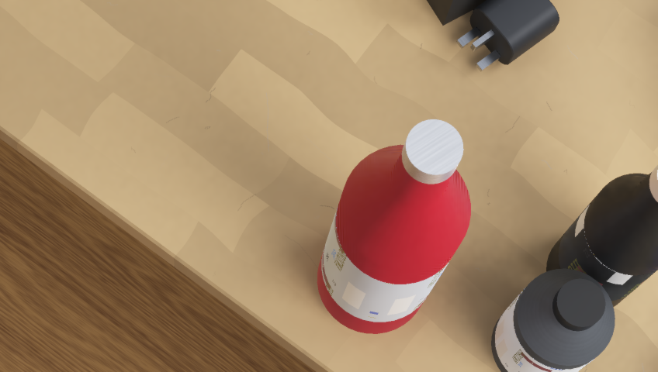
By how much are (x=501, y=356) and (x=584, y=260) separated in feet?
0.317

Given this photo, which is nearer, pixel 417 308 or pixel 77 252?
pixel 417 308

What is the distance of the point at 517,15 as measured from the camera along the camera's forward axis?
117.2cm

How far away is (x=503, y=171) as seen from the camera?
1.180 meters

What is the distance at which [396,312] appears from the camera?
1.076 meters

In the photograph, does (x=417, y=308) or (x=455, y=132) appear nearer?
(x=455, y=132)

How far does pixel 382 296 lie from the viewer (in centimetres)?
102.9

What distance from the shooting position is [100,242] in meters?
1.849

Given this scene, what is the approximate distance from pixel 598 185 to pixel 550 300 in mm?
173

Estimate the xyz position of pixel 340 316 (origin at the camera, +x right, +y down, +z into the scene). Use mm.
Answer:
(8, 88, 1124)

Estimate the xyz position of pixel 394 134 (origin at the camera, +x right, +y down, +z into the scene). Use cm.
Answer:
(4.6, -3.6, 118.1)

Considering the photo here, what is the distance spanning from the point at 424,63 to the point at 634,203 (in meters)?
0.257

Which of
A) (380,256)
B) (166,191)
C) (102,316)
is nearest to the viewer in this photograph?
(380,256)

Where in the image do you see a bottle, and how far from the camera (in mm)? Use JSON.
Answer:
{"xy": [395, 230], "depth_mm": 935}

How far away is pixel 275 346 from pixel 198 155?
0.698 m

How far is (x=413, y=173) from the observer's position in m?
0.867

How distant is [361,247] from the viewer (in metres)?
0.960

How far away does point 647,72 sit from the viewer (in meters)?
1.210
